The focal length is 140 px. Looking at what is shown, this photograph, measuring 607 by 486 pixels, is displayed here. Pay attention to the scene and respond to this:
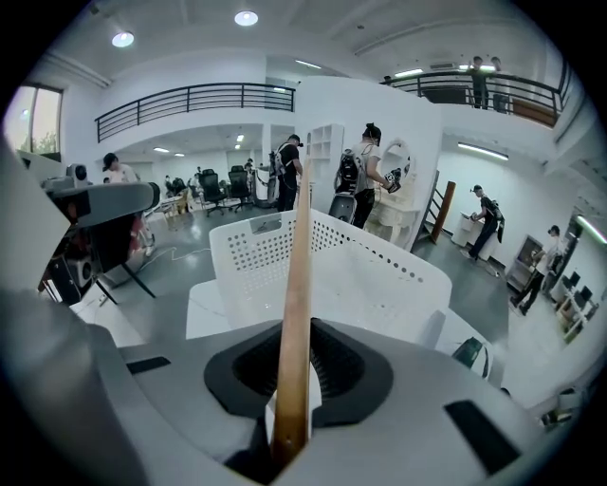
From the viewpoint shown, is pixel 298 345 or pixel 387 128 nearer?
pixel 298 345

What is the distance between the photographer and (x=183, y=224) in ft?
8.568

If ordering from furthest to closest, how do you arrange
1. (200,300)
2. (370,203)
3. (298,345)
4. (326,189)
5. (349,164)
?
(326,189) → (370,203) → (349,164) → (200,300) → (298,345)

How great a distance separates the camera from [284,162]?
1797 mm

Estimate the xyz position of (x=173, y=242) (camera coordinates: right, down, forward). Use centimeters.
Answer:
(-225.1, -7.9, 195.7)

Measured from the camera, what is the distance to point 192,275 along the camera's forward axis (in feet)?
4.629

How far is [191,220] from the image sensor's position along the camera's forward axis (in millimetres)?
2797

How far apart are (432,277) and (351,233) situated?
0.176 meters

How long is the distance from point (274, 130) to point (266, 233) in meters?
4.731

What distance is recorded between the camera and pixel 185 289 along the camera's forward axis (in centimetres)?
122.7

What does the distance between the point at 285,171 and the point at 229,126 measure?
2.987 meters

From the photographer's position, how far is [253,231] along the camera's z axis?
12.31 inches

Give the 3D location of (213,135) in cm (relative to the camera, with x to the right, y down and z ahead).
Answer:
(-280.7, -349.3, 335.0)

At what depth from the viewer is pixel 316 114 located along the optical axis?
2.489 metres

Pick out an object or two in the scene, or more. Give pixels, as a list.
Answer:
- white perforated container (379, 271)
- wooden hanger (301, 267)

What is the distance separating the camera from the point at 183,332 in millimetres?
870

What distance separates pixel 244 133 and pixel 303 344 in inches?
213.62

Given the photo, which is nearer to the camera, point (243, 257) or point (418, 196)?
point (243, 257)
